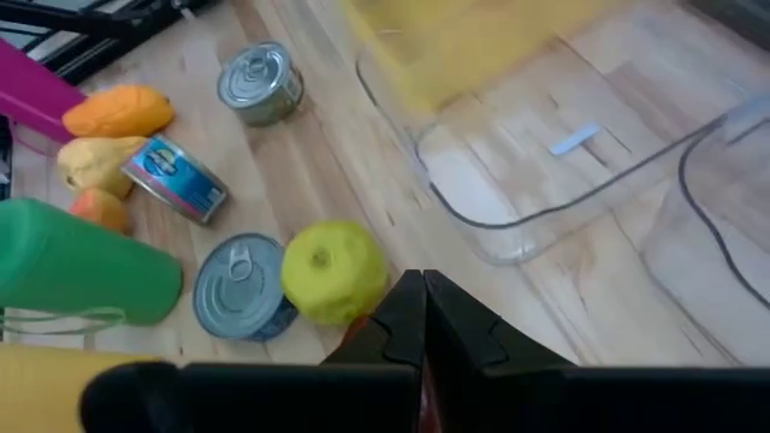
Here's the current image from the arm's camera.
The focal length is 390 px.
Q: Move the end effector until it points at the silver can at pixel (x=241, y=285) — how far in each direction, sideways and vertical in cm? Round it. Tell me briefly.
A: Slide 13 cm left and 10 cm down.
Q: Which way is the yellow-green apple at pixel (x=333, y=271), left or right of the gripper jaws? Tell me briefly.
A: That's left.
Q: How far must you still advance to be level with the yellow-green apple at pixel (x=333, y=271) in cm? Round it. Tell me briefly.
A: Estimated 13 cm.
